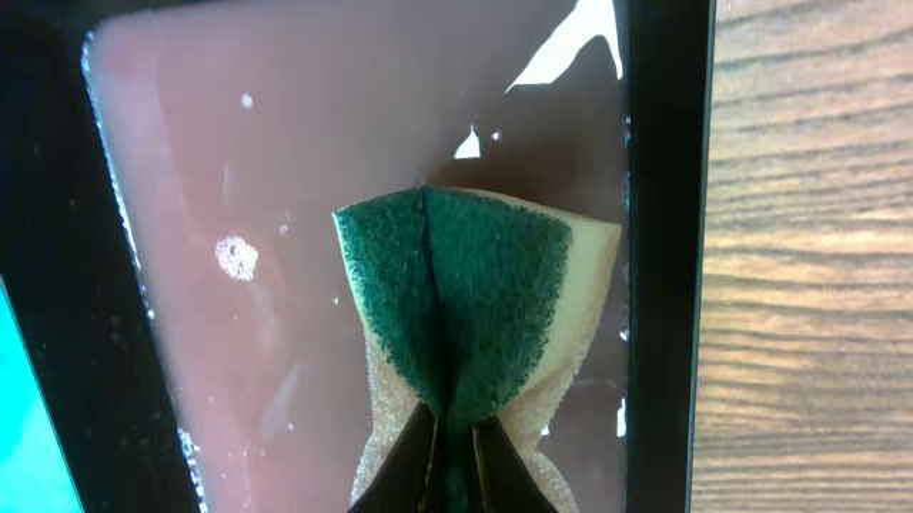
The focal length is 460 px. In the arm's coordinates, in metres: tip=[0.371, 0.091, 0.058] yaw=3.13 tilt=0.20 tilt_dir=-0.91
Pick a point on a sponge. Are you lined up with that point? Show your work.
Sponge: at (480, 265)
Going straight down, the gripper lands at: (451, 424)
Offset right in the image ≈ 0.004 m
Offset up in the image ≈ 0.029 m
Image right, in the arm's axes = (cos(yaw), sin(yaw)) = (cos(3.13), sin(3.13)) = (-1.000, 0.012)
Image up, in the arm's axes = (-sin(yaw), cos(yaw)) = (-0.012, -1.000)
Move = offset right · image right + offset up · image up = 0.004 · (-1.000, 0.012) + 0.029 · (-0.012, -1.000) = (-0.004, -0.029) m
Goal = tip + move = (0.371, 0.091) + (-0.004, -0.029) = (0.367, 0.062) m
Length of the move = √((-0.004)² + (-0.029)²) = 0.029 m
Lined up (within 0.02 m)? 0.029 ≥ 0.02, so no
